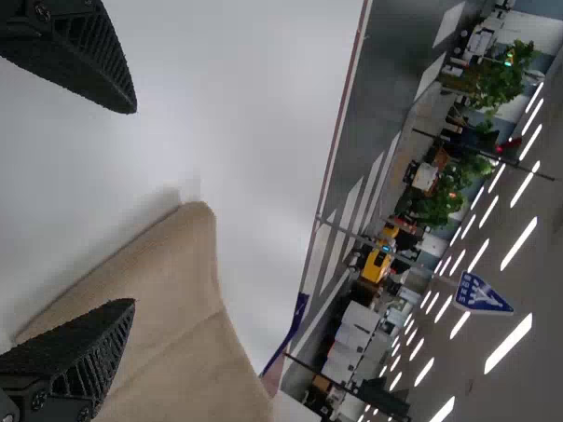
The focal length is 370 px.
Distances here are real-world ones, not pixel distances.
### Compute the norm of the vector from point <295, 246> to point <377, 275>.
288.1 inches

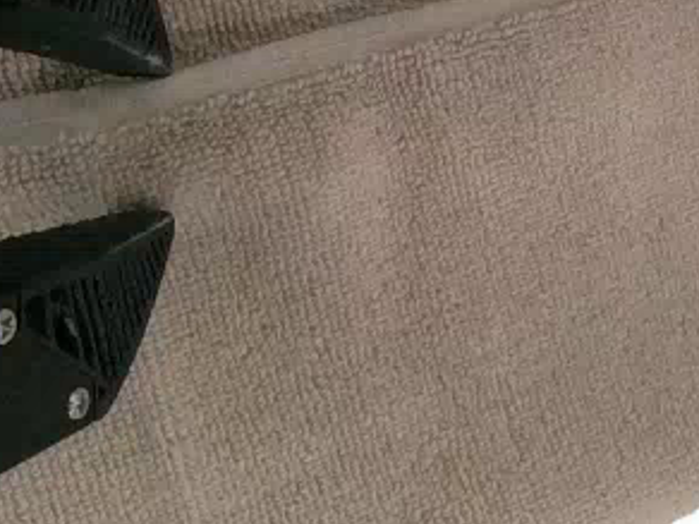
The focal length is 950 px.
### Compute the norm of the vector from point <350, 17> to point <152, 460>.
4.1 inches

